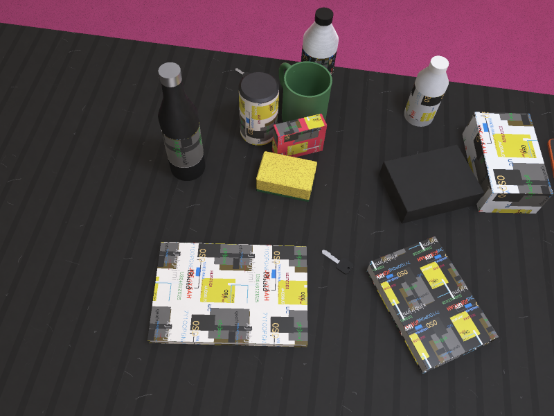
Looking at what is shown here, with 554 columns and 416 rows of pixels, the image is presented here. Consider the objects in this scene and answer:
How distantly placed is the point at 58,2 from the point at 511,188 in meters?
1.97

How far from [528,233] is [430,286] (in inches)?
8.50

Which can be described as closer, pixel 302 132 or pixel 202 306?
pixel 202 306

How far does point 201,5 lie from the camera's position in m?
2.17

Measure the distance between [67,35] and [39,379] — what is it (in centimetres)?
68.1

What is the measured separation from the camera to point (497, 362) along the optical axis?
779 millimetres

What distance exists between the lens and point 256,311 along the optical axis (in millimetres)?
791

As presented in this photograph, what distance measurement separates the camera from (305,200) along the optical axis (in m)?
0.90

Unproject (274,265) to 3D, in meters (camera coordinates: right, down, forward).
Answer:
(-0.004, 0.089, 0.829)

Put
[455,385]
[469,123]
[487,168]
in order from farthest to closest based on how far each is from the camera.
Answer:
1. [469,123]
2. [487,168]
3. [455,385]

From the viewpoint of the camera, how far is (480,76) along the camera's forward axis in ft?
6.66

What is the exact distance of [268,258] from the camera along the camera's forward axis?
0.83 metres

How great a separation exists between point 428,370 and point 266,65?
0.64 meters

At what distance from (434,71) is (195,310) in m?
0.55

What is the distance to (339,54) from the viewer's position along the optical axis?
2063mm

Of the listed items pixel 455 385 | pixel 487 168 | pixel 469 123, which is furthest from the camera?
pixel 469 123

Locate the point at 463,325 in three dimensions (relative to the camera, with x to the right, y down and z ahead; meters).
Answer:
(0.270, 0.170, 0.777)

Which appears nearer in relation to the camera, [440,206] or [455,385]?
[455,385]

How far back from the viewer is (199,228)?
87.1 centimetres

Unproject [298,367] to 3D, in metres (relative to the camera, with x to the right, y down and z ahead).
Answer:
(0.031, 0.227, 0.765)

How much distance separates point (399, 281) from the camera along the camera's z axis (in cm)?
80.8

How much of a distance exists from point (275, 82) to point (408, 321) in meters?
0.43

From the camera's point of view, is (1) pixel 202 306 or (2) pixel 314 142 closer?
(1) pixel 202 306
